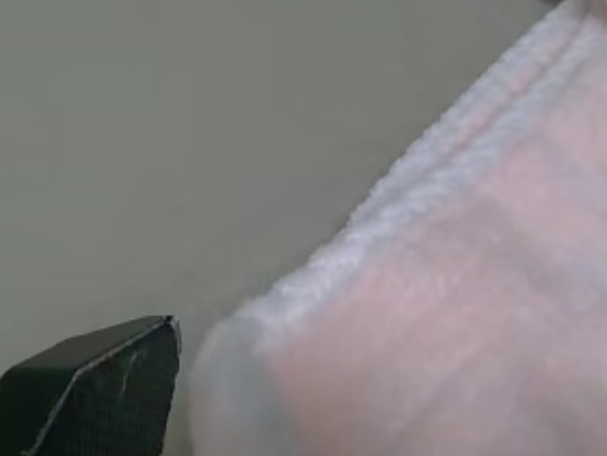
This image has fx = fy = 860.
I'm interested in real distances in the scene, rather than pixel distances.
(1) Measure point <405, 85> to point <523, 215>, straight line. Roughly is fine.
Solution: They're about 7 cm apart.
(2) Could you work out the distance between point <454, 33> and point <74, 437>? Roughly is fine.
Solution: Around 22 cm, point to point.
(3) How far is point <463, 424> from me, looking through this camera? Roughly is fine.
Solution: It's roughly 14 cm from the lens.
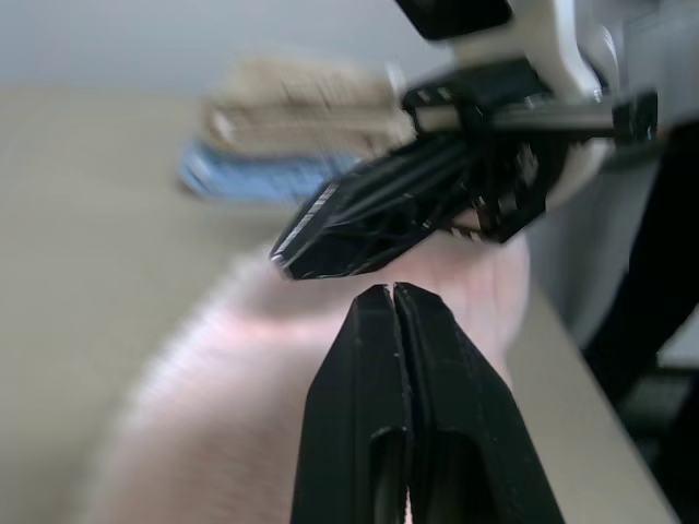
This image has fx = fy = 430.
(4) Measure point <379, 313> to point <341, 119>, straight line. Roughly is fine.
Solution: They're about 27 cm apart.
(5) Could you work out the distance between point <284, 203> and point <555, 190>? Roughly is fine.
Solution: Around 24 cm, point to point.
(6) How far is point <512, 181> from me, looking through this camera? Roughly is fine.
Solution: It's roughly 15 cm from the lens.
